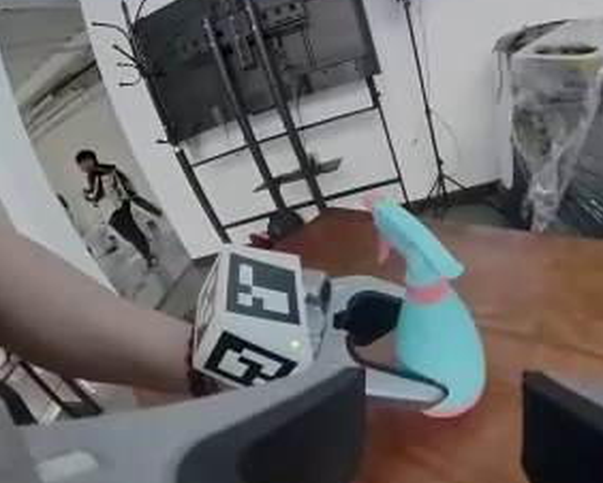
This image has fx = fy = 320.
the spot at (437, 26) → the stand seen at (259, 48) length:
84 cm
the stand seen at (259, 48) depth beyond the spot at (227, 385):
109 cm
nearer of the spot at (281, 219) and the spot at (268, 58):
the spot at (268, 58)
